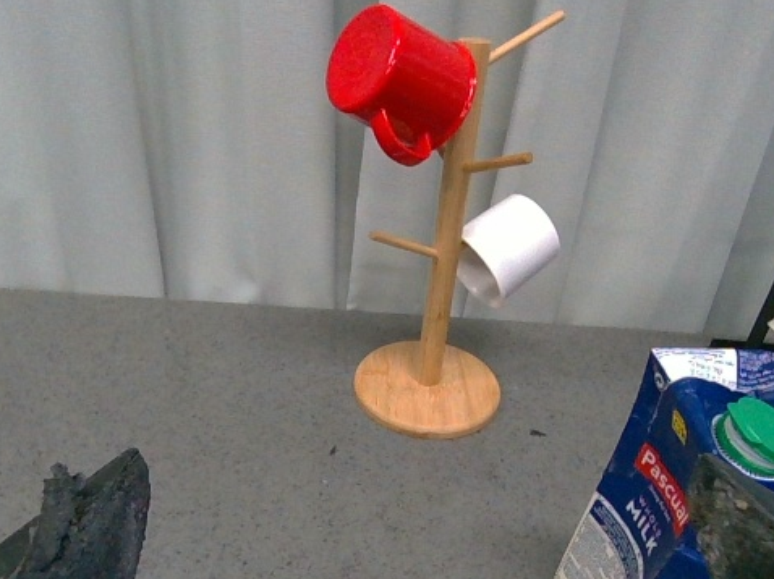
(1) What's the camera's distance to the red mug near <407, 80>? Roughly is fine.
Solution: 376 mm
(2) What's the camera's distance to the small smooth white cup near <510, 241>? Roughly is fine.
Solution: 495 mm
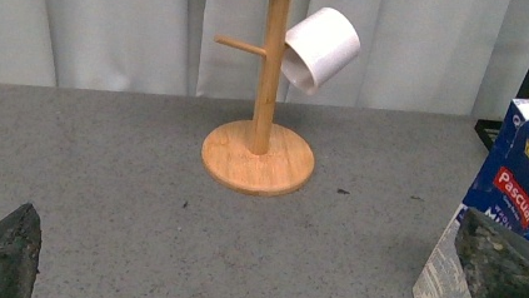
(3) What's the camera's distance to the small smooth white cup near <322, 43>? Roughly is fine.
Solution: 498 mm
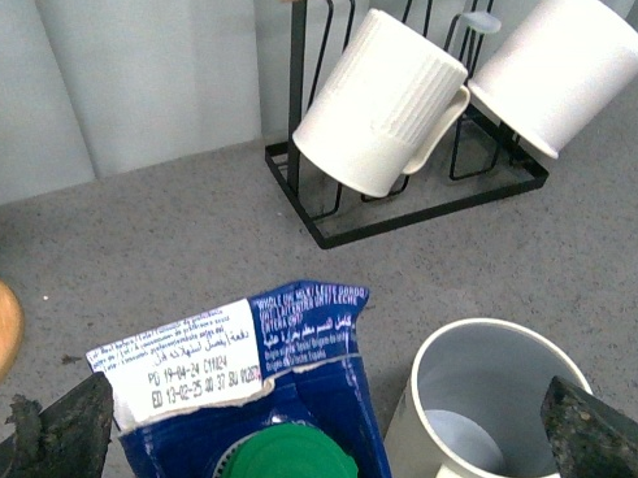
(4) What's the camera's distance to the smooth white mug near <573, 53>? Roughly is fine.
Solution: 348 mm
